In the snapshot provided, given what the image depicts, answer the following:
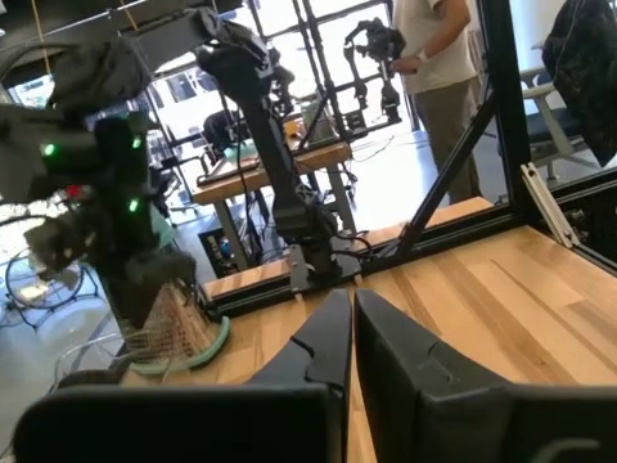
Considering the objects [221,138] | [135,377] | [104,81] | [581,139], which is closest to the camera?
[104,81]

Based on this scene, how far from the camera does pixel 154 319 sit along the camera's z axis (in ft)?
2.031

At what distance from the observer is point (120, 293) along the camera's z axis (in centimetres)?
42.6

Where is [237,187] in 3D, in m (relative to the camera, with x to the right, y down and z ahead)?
(-0.336, -0.209, 1.976)

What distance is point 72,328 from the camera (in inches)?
122.63

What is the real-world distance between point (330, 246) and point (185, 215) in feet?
10.612

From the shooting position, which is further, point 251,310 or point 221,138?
point 221,138

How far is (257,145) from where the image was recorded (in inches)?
25.12

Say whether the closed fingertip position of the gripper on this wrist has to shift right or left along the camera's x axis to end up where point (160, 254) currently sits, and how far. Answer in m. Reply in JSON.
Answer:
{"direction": "left", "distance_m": 0.159}

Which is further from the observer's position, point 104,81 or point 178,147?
point 178,147

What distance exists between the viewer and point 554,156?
7.101ft

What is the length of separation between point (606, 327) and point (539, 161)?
6.598 feet

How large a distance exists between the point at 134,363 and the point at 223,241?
192.9cm

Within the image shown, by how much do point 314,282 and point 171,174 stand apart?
11.121 ft

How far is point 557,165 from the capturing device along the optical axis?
7.600 feet

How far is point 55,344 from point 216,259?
55.75 inches

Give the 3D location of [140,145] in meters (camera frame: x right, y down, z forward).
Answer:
(-0.158, -0.080, 0.395)

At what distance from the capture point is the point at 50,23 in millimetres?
3900

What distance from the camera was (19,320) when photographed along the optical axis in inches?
140.04

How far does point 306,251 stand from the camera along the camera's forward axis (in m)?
0.722

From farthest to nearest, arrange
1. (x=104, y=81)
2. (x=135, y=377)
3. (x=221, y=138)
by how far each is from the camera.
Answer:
(x=221, y=138) > (x=135, y=377) > (x=104, y=81)

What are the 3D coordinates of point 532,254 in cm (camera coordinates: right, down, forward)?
(34.0, 3.4, 62.2)

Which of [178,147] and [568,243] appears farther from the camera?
[178,147]

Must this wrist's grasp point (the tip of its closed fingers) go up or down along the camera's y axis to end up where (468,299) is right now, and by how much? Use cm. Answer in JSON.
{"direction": "down", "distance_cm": 7.4}

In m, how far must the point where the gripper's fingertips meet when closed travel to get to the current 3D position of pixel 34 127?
0.331

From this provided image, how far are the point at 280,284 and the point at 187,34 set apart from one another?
0.441m

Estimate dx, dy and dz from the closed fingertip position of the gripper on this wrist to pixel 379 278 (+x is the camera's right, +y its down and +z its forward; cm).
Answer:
(10.8, 5.9, 59.2)
